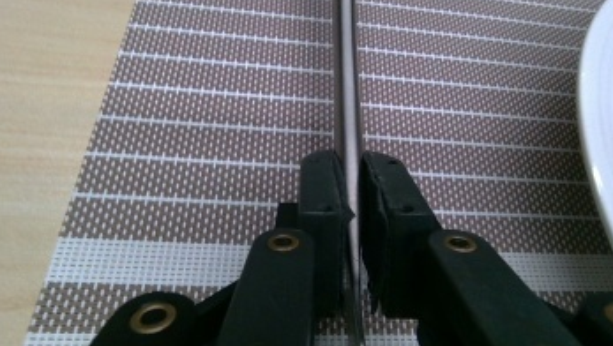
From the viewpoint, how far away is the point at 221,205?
4.29 inches

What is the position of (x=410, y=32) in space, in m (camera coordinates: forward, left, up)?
(0.149, -0.041, 0.056)

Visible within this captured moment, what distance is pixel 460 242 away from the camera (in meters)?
0.070

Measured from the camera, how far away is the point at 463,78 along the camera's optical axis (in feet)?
0.466

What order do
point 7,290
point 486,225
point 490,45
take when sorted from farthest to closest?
1. point 490,45
2. point 486,225
3. point 7,290

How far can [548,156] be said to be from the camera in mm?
131

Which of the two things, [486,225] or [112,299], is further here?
[486,225]

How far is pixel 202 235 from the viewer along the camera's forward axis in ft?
0.344

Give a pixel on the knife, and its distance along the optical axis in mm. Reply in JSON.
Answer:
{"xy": [345, 60], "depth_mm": 101}

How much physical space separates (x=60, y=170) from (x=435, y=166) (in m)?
0.112

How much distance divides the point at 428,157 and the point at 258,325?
8.9 cm

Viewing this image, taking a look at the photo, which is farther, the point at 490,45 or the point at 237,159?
the point at 490,45

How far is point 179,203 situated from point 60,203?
0.031 m

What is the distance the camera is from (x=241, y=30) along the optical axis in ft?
0.453

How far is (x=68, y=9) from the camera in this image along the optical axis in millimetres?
133

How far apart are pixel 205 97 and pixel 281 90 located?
2.5cm

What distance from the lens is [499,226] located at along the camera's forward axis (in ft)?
0.382

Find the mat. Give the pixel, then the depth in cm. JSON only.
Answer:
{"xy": [209, 94], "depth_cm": 12.5}

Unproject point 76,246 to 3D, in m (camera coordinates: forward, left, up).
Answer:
(0.100, 0.059, -0.019)
